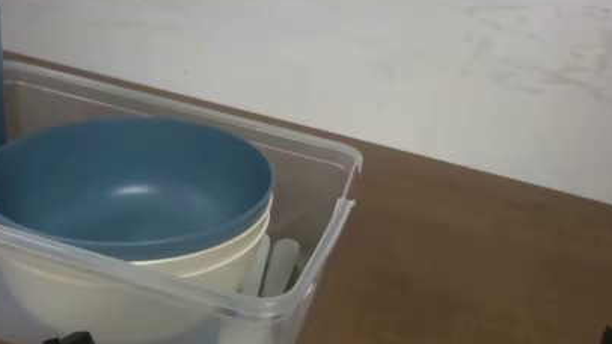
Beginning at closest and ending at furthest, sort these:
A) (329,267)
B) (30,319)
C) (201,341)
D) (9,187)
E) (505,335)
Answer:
(201,341) < (30,319) < (9,187) < (505,335) < (329,267)

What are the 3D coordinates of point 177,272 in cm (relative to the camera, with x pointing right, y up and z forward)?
(-6.7, -5.2, 25.9)

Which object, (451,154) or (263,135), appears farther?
(451,154)

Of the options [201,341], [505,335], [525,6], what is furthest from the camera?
[525,6]

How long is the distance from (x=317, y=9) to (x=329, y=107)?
0.122 meters

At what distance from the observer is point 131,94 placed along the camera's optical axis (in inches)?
15.93

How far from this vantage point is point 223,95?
0.670m

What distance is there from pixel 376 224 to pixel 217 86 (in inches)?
12.58

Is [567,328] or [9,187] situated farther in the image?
[567,328]

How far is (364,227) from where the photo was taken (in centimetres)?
45.5

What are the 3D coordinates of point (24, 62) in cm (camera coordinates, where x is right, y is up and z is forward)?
(-39.5, 15.4, 71.3)

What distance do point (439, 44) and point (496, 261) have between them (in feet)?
0.864

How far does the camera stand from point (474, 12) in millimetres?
536

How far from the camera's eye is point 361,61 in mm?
596

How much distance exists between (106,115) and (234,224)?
0.649 ft

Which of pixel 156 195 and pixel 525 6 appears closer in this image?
pixel 156 195

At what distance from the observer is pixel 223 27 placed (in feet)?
2.061

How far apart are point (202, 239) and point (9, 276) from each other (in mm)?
95

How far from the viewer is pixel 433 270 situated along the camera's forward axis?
16.15 inches

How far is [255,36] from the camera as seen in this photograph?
24.45 inches

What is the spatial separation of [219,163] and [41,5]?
0.484m

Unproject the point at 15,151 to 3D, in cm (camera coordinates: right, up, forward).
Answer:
(-18.3, 1.3, 31.9)

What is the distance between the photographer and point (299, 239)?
402 millimetres
